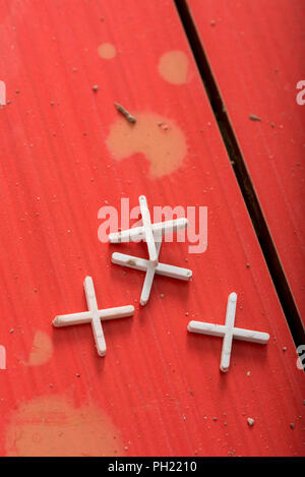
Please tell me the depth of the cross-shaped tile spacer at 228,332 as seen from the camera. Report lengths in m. 0.241 m.
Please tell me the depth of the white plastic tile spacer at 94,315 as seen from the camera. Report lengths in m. 0.236 m.
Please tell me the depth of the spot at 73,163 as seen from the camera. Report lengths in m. 0.252 m.
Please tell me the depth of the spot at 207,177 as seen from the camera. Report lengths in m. 0.258 m.
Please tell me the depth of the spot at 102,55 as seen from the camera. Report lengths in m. 0.264 m.
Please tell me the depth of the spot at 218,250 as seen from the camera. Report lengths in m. 0.252 m.
